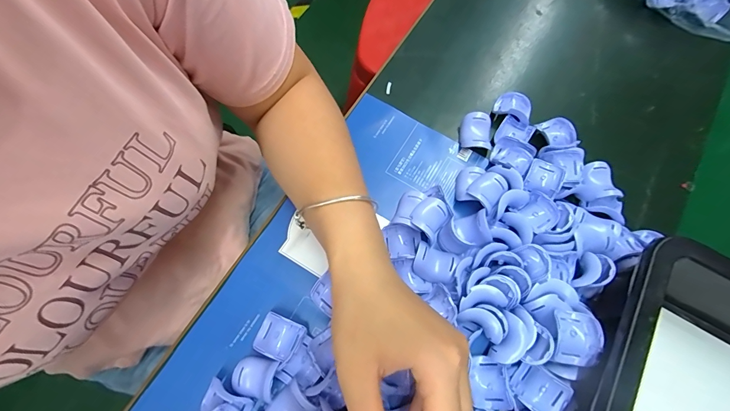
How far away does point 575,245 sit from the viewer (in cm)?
30.0

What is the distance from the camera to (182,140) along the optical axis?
223mm

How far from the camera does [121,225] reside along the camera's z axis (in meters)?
0.208

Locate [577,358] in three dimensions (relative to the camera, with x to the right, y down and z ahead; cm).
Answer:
(15.9, 11.4, 26.4)

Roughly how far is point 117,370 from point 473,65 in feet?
1.691

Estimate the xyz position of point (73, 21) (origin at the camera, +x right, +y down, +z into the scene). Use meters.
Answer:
(-0.129, -0.082, 0.157)

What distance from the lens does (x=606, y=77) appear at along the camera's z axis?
15.80 inches

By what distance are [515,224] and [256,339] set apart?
0.241 meters

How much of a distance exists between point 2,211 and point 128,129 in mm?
66

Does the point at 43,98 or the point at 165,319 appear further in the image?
the point at 165,319

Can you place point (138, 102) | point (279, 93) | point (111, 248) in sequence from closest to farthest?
1. point (138, 102)
2. point (111, 248)
3. point (279, 93)

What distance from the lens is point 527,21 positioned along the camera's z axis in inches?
16.43

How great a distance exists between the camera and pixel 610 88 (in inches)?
15.36

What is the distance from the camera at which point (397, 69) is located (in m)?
0.391

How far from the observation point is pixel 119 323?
1.140 feet

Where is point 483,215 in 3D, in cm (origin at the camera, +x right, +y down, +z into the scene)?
(10.3, 0.8, 30.7)

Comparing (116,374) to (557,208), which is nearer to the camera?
(557,208)

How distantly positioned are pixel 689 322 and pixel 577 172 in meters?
0.156

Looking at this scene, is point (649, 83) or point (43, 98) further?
point (649, 83)

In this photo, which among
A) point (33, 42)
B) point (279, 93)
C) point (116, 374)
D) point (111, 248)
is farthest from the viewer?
point (116, 374)

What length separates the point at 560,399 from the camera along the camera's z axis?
26.2 cm

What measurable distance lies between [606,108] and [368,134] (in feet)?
0.843

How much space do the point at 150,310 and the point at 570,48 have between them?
545mm
